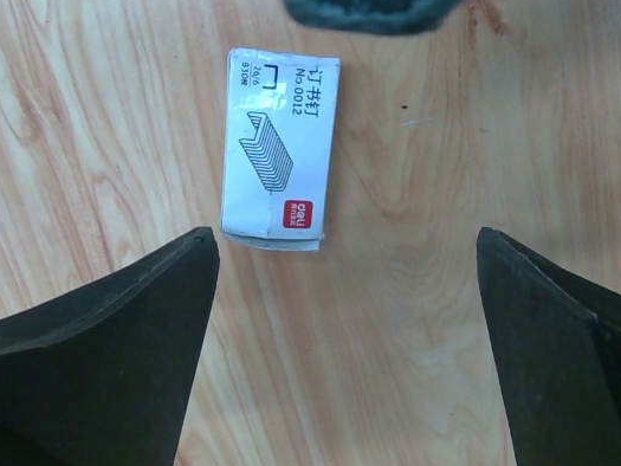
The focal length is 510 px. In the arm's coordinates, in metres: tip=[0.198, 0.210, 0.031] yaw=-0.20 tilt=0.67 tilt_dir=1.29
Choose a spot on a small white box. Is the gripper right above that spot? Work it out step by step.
Small white box: pixel (280, 84)
Where the gripper would land: (326, 238)
Gap right in the picture ≈ -0.012 m
Gap up in the picture ≈ 0.045 m
Picture right, in the arm's axes = (cos(yaw), sin(yaw)) = (cos(-0.20), sin(-0.20)) = (0.980, -0.199)
Picture up, in the arm's axes = (-sin(yaw), cos(yaw)) = (0.199, 0.980)
Move = gap right * picture right + gap up * picture up = -0.012 * (0.980, -0.199) + 0.045 * (0.199, 0.980) = (-0.003, 0.046) m
Target = tip + move = (0.198, 0.210) + (-0.003, 0.046) = (0.195, 0.256) m
Length of the move = sqrt((-0.003)^2 + 0.046^2) = 0.046 m
Lined up (within 0.02 m)? 0.046 >= 0.02, so no
